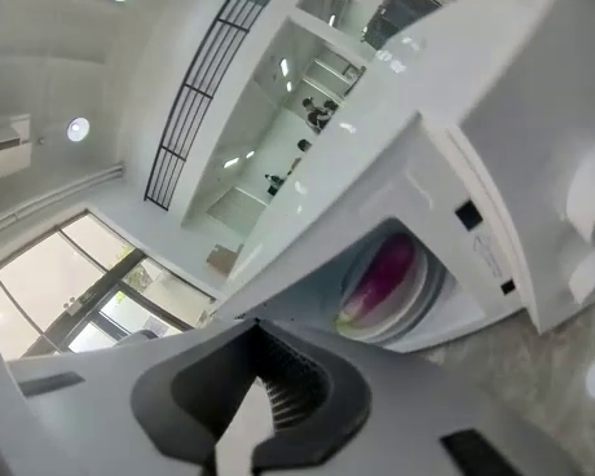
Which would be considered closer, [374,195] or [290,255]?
[374,195]

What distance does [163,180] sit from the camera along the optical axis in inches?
154.17

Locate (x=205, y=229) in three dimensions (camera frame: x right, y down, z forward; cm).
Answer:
(-245.4, -21.3, 483.9)

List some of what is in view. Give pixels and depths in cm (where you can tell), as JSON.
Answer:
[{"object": "plate", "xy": [435, 276], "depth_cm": 24.1}, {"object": "control panel", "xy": [483, 243]}]

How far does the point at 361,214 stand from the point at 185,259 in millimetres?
4600

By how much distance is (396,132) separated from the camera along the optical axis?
77 mm

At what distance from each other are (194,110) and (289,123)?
145.36 inches

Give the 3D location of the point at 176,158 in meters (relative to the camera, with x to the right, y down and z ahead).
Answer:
(-2.666, -1.797, 3.655)

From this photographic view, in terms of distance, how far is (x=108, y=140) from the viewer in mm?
3312

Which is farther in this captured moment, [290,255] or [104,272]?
[104,272]

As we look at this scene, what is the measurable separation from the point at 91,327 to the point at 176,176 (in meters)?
3.575

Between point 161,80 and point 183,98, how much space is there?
734 mm

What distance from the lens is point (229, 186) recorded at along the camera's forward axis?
6.319 meters

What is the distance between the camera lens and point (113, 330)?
2246 mm

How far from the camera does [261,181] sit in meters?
7.130

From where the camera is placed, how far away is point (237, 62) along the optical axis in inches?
105.67

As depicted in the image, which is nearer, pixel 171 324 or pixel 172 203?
pixel 171 324

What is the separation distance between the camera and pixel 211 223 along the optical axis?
16.850 ft
